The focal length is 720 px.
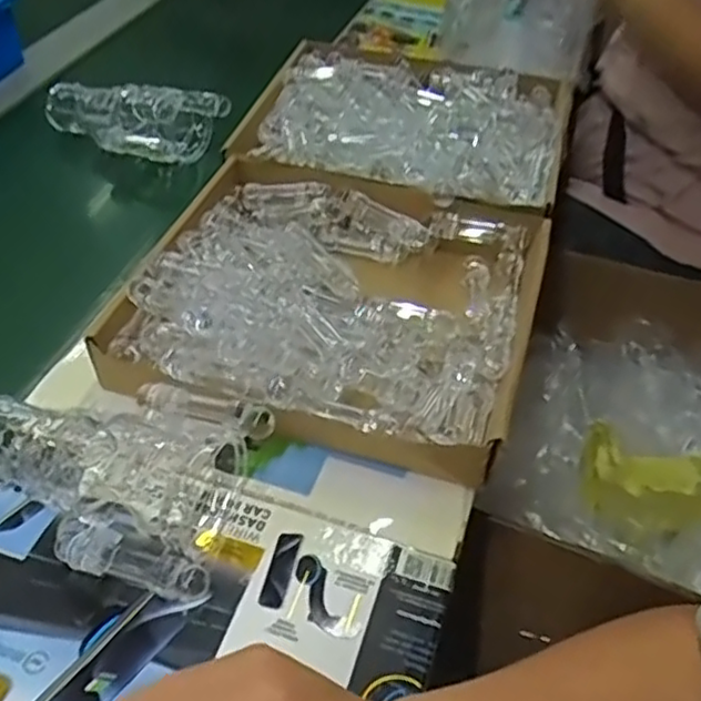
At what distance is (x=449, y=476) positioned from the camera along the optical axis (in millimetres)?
495

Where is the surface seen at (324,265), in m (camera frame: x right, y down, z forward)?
(-0.022, -0.072, 0.610)

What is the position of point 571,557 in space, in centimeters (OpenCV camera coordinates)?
(18.1, 16.9, 59.2)

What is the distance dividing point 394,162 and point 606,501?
0.413 metres

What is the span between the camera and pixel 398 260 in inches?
26.58

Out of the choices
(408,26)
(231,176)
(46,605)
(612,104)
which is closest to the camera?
(46,605)

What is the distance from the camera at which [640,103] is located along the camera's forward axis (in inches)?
36.02

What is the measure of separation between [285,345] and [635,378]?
1.684ft

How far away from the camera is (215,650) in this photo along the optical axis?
42.3 centimetres

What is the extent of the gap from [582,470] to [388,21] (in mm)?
762

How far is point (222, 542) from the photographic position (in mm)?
469

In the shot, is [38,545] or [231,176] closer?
[38,545]

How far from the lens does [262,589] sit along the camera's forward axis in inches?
17.55

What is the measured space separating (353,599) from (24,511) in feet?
0.734

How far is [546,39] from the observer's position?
934 mm

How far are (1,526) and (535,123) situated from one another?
2.051ft

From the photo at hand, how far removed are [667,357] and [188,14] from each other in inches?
40.80

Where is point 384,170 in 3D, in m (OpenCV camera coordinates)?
(0.032, -0.173, 0.692)

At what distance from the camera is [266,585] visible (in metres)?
0.449

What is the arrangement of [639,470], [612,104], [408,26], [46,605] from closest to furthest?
[46,605]
[639,470]
[612,104]
[408,26]

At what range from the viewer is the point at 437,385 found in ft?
1.772

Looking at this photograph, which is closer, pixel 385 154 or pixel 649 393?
pixel 385 154

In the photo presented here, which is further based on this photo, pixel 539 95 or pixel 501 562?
pixel 539 95
